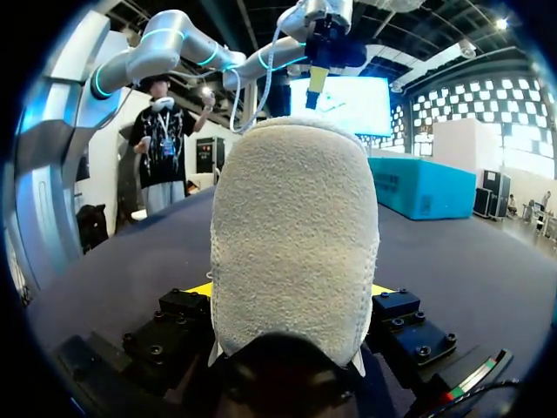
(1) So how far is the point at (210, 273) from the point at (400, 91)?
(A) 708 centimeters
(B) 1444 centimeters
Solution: A
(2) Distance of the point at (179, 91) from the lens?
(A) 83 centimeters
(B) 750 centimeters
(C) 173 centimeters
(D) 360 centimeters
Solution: D
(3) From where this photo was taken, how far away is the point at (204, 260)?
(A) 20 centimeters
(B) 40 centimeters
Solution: A
